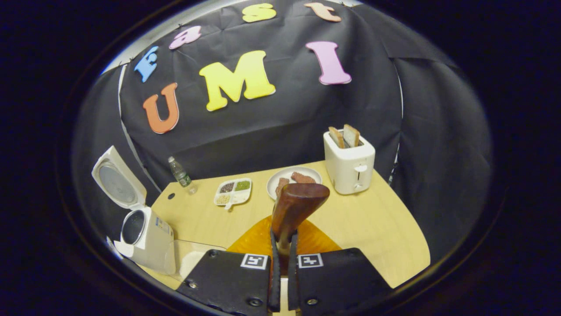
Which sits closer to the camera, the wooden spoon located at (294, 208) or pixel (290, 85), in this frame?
The wooden spoon located at (294, 208)
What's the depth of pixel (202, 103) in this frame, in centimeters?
59.7 centimeters
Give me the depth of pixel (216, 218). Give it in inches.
16.6 inches
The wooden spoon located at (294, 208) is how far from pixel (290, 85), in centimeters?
65.9 centimeters
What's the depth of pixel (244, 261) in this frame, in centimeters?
5.9 centimeters
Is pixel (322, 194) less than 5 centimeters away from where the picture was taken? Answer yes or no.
No
